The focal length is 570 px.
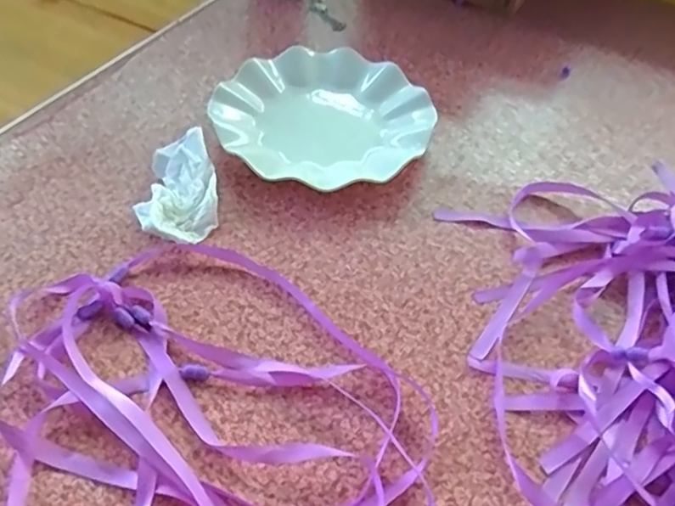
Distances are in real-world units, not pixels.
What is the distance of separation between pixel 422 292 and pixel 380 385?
8.0cm

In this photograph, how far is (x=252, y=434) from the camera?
12.96 inches

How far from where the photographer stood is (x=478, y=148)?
50.1 cm

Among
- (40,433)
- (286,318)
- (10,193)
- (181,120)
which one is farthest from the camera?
(181,120)

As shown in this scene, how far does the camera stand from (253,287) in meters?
0.393

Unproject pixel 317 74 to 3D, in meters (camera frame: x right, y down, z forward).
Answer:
(-0.019, -0.166, 0.528)

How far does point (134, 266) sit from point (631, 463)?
1.101ft

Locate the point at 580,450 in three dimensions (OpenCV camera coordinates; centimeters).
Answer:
(14.2, 11.5, 33.1)

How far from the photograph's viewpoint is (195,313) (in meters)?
0.378

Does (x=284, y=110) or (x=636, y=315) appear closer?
(x=636, y=315)

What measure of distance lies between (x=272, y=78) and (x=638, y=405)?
1.279 feet

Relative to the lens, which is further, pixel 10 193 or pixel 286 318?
pixel 10 193

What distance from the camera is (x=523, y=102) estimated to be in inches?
21.52

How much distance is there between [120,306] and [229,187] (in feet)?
0.429

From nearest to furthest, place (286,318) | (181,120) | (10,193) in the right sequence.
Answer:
(286,318)
(10,193)
(181,120)

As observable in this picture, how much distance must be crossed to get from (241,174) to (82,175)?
0.125 m

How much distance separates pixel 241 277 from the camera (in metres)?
0.399

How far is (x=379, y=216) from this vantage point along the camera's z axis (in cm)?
44.3

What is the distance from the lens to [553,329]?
1.269ft

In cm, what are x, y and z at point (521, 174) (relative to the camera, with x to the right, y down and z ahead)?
(15.7, -6.7, 48.4)

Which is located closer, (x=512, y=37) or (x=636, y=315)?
(x=636, y=315)

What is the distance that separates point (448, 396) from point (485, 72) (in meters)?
0.361

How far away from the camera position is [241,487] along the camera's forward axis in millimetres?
309
